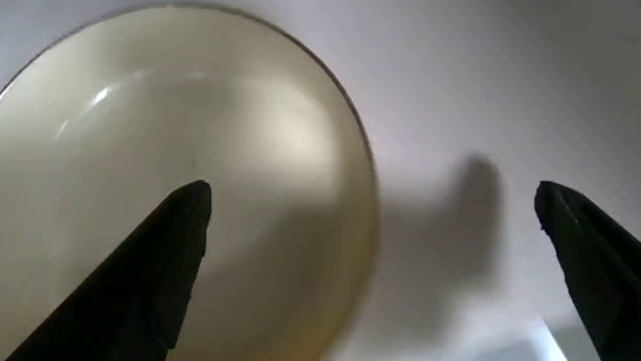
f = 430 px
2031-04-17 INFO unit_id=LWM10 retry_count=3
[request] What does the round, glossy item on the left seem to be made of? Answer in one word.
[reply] Ceramic
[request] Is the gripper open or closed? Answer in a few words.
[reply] It is open
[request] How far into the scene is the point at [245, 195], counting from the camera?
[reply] 18.4 cm
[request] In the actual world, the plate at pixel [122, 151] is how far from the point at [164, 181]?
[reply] 2.2 cm
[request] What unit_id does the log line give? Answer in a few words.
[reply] LWM10
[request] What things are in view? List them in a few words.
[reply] Round dish, pale surface, two black gripper fingers
